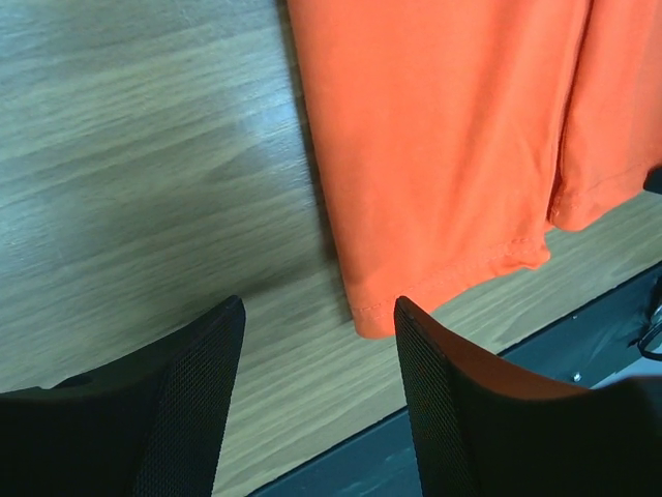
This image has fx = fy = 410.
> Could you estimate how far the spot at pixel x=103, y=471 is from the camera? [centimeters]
6.3 centimetres or so.
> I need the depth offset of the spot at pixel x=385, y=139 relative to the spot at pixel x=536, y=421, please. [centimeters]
The gap is 9.7 centimetres.
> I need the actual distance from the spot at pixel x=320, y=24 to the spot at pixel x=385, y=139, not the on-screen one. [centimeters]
roughly 4.5 centimetres
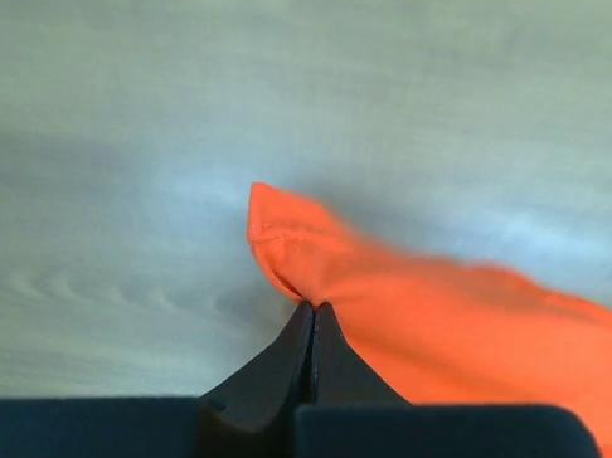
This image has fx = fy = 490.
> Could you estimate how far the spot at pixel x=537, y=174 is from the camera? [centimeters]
27.7 centimetres or so.
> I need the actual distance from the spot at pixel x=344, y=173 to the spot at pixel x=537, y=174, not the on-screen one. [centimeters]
roughly 11.2 centimetres
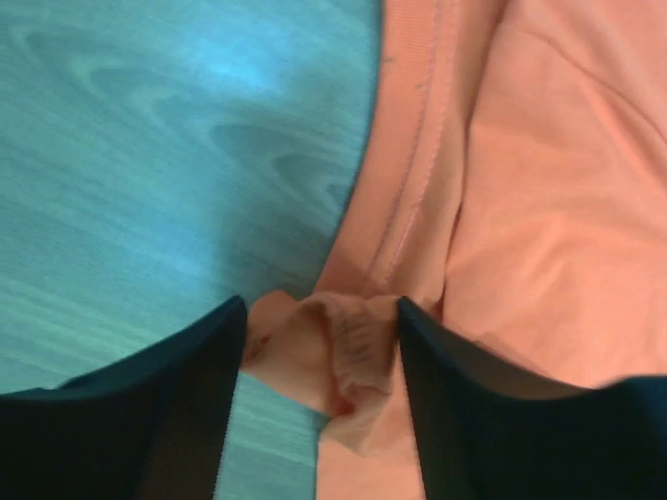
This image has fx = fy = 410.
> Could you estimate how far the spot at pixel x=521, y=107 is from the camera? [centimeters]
15.9 centimetres or so.
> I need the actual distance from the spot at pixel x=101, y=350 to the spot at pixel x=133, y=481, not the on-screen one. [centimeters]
roughly 12.4 centimetres
